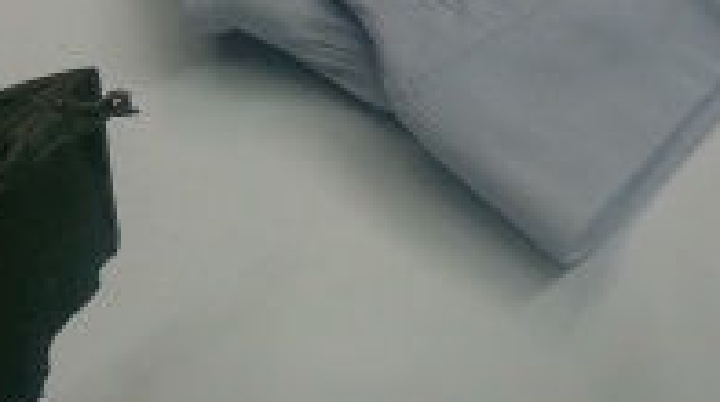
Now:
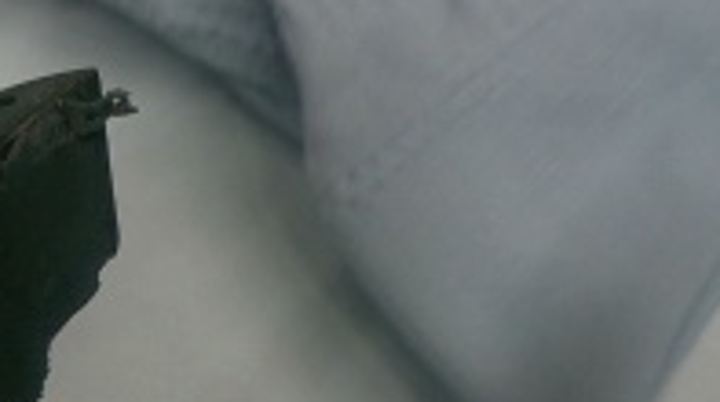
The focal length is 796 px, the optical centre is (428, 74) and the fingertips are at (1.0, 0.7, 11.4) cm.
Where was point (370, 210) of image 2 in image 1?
[423, 99]
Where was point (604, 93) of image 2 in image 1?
[561, 58]
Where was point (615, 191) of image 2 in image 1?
[576, 107]
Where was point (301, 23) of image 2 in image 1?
[374, 13]
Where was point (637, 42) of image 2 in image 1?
[580, 35]
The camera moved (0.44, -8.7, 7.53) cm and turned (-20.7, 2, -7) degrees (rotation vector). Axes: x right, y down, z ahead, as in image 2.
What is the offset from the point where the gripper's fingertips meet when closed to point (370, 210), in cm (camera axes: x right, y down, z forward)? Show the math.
Same point in image 1: (423, 99)
Lens distortion: small
Corrected for the turn = (423, 99) rotated by (20.7, -2, 7) degrees = (409, -201)
Disparity in y = -201 - 210 = -411 px
Pixels from centre = -201 - 74 = -275 px
Depth = (focal length × move down - pixels from centre × move ahead) / disparity = (796 × (-8.7) - (-275) × 7.53) / (-411) = (-6925.2 - (-2070.75)) / (-411) = -4854.45 / (-411) = 11.8 cm
Right of the camera = (x - centre x) × depth / focal length = (370 - 428) × 11.8 / 796 = -0.9 cm
Down from the camera = (y - centre y) × depth / focal length = (210 - 74) × 11.8 / 796 = 2.0 cm
Offset = (right, down, depth) - fingertips = (-0.9, 2.0, 11.8) - (1.0, 0.7, 11.4) = (-1.9, 1.3, 0.4) cm
If I closed now, would that point be between the fingertips? maybe
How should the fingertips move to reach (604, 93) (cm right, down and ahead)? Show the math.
Same point in image 1: (561, 58)
Lens distortion: small
Corrected for the turn = (561, 58) rotated by (20.7, -2, 7) degrees = (561, -227)
Disparity in y = -227 - 93 = -320 px
Pixels from centre = -227 - 74 = -301 px
Depth = (focal length × move down - pixels from centre × move ahead) / disparity = (796 × (-8.7) - (-301) × 7.53) / (-320) = (-6925.2 - (-2266.53)) / (-320) = -4658.67 / (-320) = 14.6 cm
Right of the camera = (x - centre x) × depth / focal length = (604 - 428) × 14.6 / 796 = 3.2 cm
Down from the camera = (y - centre y) × depth / focal length = (93 - 74) × 14.6 / 796 = 0.3 cm
Offset = (right, down, depth) - fingertips = (3.2, 0.3, 14.6) - (1.0, 0.7, 11.4) = (2.2, -0.4, 3.2) cm
If I closed now, would that point be between the fingertips? no
